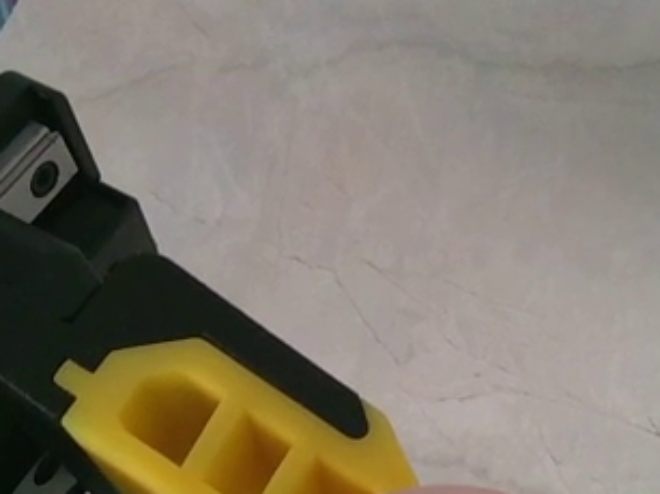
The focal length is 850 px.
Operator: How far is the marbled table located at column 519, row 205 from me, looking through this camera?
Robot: approx. 366 mm
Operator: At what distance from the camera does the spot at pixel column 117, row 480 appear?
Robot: approx. 105 mm
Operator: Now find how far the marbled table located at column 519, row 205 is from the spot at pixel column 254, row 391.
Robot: approx. 277 mm
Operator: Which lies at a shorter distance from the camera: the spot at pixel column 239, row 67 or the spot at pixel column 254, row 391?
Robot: the spot at pixel column 254, row 391
